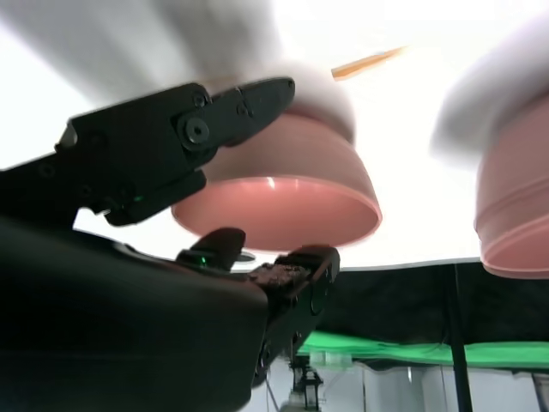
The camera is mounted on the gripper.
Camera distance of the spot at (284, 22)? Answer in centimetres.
Roughly 15.0 centimetres
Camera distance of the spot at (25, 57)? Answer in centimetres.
Roughly 17.7 centimetres
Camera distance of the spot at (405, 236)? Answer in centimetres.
Roughly 41.0 centimetres
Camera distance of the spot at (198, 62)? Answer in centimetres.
Roughly 17.5 centimetres
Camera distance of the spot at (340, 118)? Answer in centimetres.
Roughly 21.0 centimetres
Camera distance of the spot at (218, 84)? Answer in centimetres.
Roughly 18.9 centimetres
